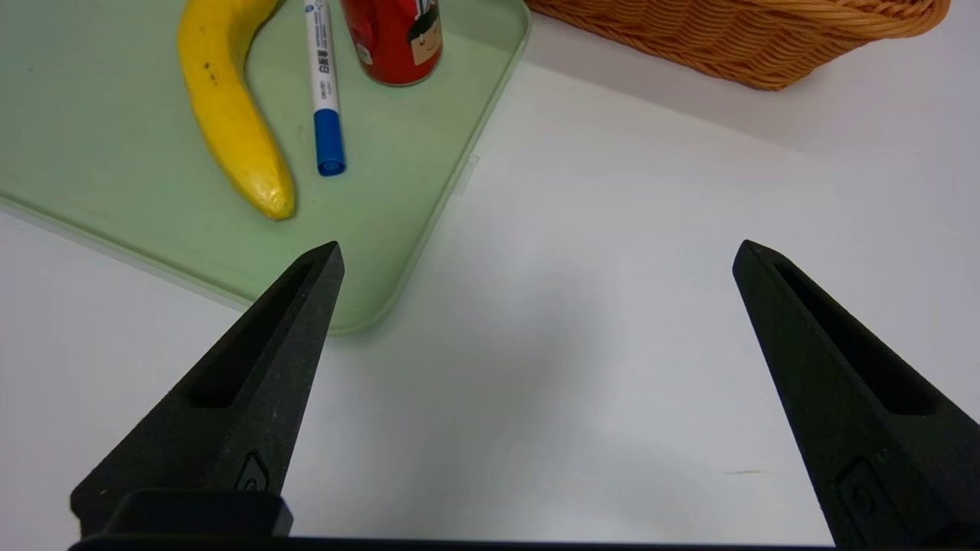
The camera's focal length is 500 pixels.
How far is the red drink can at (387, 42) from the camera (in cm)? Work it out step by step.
True size ≈ 5.3 cm
Edge pixels: (354, 42), (442, 42)
Size in pixels = 442 - 354 = 88 px
Depth = focal length × true size / size in pixels = 500 × 5.3 / 88 = 30.1 cm
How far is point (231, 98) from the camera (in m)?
0.274
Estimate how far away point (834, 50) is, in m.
0.275
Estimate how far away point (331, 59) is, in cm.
31.6
